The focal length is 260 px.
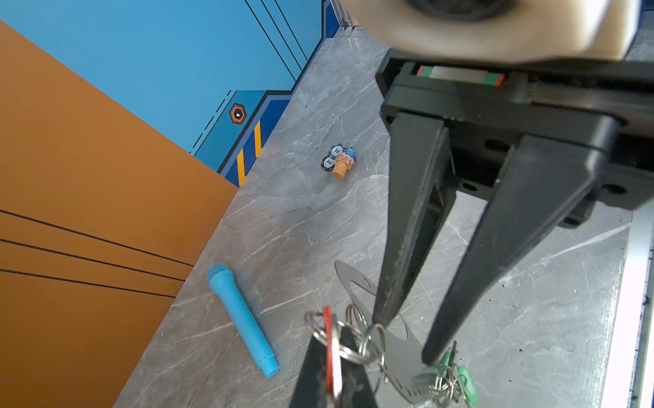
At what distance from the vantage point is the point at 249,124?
2.128 feet

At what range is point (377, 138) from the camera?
0.558 metres

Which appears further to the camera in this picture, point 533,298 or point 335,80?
point 335,80

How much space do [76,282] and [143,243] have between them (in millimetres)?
109

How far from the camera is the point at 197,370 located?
519mm

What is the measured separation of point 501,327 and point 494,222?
365mm

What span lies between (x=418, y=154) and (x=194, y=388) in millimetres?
607

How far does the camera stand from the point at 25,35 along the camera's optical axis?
1.108ft

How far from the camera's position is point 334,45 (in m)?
0.746

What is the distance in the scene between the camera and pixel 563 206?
0.234 ft

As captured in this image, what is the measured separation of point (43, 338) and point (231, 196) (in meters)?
0.387

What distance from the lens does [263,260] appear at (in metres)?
0.557

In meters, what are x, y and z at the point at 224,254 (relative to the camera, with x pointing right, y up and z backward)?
(-0.237, -0.107, -0.608)

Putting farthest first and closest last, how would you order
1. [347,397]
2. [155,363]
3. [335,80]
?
[335,80]
[155,363]
[347,397]

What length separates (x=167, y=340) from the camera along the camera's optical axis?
57.6 cm

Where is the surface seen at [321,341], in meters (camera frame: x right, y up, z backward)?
(-0.002, -0.040, -0.082)

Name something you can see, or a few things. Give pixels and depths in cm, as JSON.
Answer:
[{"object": "light-blue tube", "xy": [240, 318], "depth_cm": 48.7}]

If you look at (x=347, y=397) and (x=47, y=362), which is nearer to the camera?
(x=347, y=397)
